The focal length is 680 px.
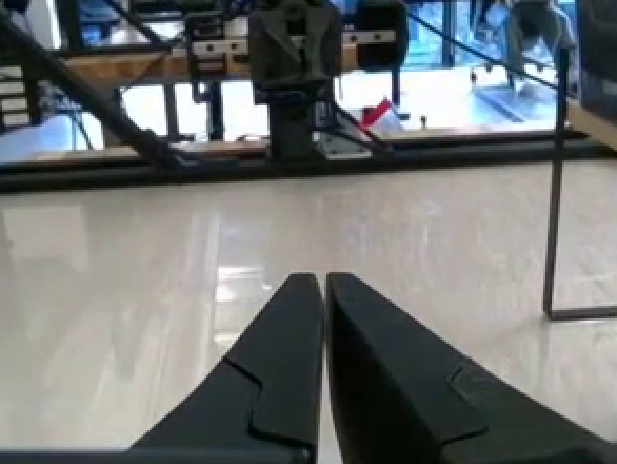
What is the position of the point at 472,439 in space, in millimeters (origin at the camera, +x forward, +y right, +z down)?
(63, 14, 18)

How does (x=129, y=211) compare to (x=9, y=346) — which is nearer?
(x=9, y=346)

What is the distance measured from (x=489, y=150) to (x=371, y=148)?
0.12 m

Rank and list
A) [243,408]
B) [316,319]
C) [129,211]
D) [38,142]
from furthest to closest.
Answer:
[38,142], [129,211], [316,319], [243,408]

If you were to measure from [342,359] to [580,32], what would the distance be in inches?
13.30

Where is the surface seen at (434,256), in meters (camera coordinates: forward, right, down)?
(0.551, 0.099, 0.019)

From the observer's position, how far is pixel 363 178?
2.371ft

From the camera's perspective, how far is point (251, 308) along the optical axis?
487 millimetres

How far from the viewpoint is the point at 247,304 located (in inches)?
19.31

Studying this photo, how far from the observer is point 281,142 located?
726mm

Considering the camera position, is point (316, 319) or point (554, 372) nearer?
point (316, 319)

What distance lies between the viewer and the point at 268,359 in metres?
0.08

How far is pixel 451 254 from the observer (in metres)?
0.55

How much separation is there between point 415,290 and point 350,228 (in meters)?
0.12

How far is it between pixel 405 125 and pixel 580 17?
0.41 m

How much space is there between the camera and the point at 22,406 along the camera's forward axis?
1.294 ft

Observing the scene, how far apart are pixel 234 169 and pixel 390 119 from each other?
0.599ft

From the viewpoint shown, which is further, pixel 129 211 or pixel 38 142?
pixel 38 142

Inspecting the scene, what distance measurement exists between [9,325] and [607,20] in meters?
0.42

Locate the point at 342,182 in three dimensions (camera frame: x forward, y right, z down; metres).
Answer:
(0.712, 0.034, -0.051)

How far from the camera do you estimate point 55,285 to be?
530 mm

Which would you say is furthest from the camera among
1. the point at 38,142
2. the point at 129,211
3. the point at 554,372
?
the point at 38,142

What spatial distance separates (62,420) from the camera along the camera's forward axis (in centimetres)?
38.1
